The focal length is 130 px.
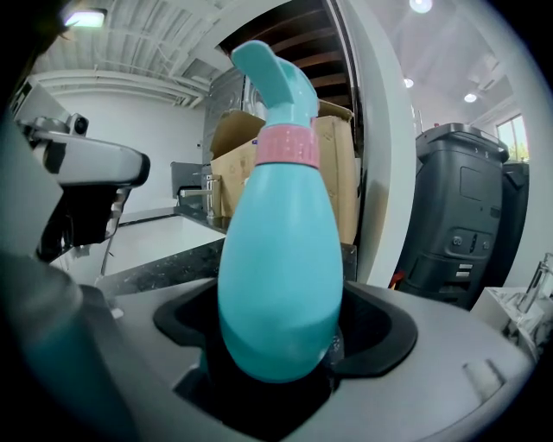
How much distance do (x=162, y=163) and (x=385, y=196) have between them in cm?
274.4

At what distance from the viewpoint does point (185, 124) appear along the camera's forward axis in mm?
1783

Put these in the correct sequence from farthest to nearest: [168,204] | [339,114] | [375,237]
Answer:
[168,204] > [375,237] > [339,114]

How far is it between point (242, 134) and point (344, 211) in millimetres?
558

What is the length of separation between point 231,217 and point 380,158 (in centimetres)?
75.8

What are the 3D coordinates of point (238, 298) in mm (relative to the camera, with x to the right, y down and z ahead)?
(-17, 34, 48)

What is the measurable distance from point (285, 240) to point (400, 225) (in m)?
0.531

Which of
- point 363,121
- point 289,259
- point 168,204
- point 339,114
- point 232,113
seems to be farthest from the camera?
point 363,121

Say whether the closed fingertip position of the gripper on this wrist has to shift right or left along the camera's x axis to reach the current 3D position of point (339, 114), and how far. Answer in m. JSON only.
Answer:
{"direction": "right", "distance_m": 0.135}

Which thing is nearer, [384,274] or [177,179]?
[384,274]

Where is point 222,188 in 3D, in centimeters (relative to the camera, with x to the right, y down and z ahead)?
(-22.3, -11.8, 48.9)

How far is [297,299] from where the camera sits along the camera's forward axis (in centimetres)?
4.4

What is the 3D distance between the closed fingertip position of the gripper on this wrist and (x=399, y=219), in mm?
503

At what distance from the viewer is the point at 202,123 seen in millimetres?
2048

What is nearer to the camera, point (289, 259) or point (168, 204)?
point (289, 259)

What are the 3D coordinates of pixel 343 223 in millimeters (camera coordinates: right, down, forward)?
(157, 12, 298)

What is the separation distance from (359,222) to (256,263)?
1.577 meters

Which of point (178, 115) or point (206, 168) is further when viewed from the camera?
point (178, 115)

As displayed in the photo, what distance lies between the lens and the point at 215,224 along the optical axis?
1.374ft

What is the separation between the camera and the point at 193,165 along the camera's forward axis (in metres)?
1.975

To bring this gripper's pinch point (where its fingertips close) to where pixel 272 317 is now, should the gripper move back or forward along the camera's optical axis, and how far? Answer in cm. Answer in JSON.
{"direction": "back", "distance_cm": 6.2}

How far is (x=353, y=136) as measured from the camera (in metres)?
1.573

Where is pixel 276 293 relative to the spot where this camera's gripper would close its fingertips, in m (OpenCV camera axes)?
(0.006, -0.026, -0.063)

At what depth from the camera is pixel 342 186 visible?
0.871 feet

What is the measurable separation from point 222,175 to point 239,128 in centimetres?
24.3

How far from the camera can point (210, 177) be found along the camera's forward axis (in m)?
0.449

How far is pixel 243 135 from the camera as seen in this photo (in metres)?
0.547
